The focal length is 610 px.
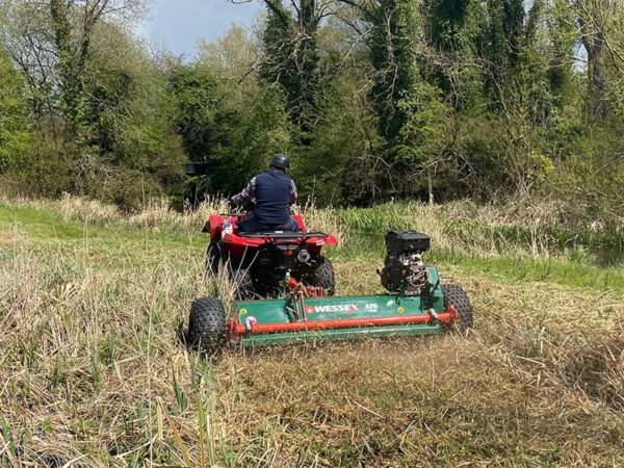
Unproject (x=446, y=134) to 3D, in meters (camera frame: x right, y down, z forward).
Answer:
(4.18, -3.09, 18.86)

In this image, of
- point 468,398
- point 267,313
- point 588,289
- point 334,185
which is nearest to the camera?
point 468,398

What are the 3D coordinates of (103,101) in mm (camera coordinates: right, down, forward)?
(-7557, -4806, 22000)

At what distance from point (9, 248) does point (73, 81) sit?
17.3m

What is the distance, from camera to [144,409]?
8.68 ft

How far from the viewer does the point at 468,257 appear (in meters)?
8.32

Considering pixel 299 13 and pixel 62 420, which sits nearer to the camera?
pixel 62 420

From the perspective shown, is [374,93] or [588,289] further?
[374,93]

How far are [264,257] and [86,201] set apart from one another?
55.6 ft

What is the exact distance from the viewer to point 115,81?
22094mm

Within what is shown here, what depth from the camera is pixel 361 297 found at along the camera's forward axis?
156 inches

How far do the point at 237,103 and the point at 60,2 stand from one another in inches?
310

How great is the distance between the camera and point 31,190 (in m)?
21.5

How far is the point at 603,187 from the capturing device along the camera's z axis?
37.5ft

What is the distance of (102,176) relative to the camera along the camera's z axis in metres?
22.0

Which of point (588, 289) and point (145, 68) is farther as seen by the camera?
point (145, 68)

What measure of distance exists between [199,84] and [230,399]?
27.2 metres

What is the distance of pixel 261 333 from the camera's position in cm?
363

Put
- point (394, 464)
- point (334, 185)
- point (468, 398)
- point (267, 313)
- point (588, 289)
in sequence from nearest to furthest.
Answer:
point (394, 464), point (468, 398), point (267, 313), point (588, 289), point (334, 185)

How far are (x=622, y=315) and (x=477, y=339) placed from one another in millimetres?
1444

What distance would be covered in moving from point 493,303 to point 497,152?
12116 millimetres

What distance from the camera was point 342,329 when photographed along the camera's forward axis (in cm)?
378

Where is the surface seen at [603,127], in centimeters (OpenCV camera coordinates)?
(584, -213, 1216)
